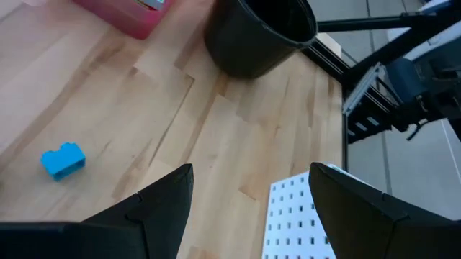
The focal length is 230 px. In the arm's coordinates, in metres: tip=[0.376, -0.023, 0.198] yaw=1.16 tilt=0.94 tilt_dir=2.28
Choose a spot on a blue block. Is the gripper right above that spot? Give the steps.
Blue block: pixel (63, 160)
Where the gripper would land: (149, 218)
Error right in the image ≈ -0.097 m
Error up in the image ≈ 0.044 m
Image right, in the arm's axes = (cos(yaw), sin(yaw)) = (cos(1.16), sin(1.16)) = (0.399, 0.917)
Image up, in the arm's axes = (-sin(yaw), cos(yaw)) = (-0.917, 0.399)
Move = error right × image right + error up × image up = -0.097 × (0.399, 0.917) + 0.044 × (-0.917, 0.399) = (-0.079, -0.071) m
Target = tip + move = (0.376, -0.023) + (-0.079, -0.071) = (0.297, -0.094) m
Distance to move = √((-0.079)² + (-0.071)²) = 0.106 m
Lined up (within 0.02 m)? 0.106 ≥ 0.02, so no
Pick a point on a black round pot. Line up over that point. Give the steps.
Black round pot: pixel (259, 32)
Where the gripper would land: (149, 218)
Error right in the image ≈ 0.086 m
Error up in the image ≈ 0.237 m
Image right, in the arm's axes = (cos(yaw), sin(yaw)) = (cos(1.16), sin(1.16)) = (0.399, 0.917)
Image up, in the arm's axes = (-sin(yaw), cos(yaw)) = (-0.917, 0.399)
Move = error right × image right + error up × image up = 0.086 × (0.399, 0.917) + 0.237 × (-0.917, 0.399) = (-0.183, 0.173) m
Target = tip + move = (0.376, -0.023) + (-0.183, 0.173) = (0.193, 0.150) m
Distance to move = √((-0.183)² + 0.173²) = 0.252 m
Already lined up (within 0.02 m)? 0.252 ≥ 0.02, so no
